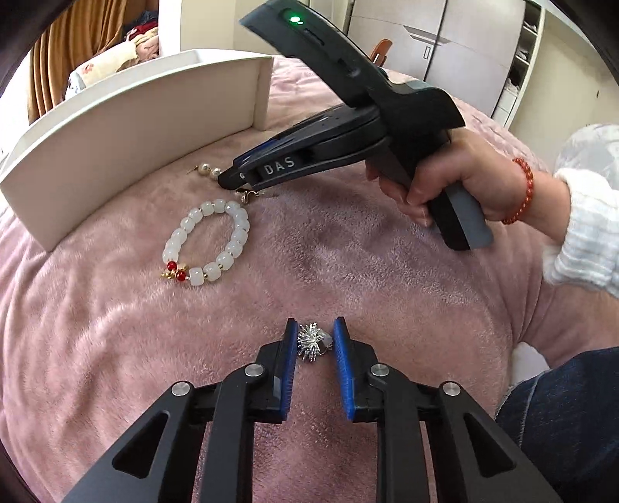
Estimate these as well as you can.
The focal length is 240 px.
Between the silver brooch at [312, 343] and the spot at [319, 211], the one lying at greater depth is the spot at [319, 211].
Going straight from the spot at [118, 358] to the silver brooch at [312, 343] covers 0.11 m.
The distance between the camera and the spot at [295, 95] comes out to 0.29 m.
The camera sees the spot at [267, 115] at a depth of 0.24 m.
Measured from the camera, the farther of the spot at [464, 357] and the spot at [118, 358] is the spot at [464, 357].
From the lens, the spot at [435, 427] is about 0.06 m away.
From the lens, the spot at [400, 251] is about 0.16 m away.
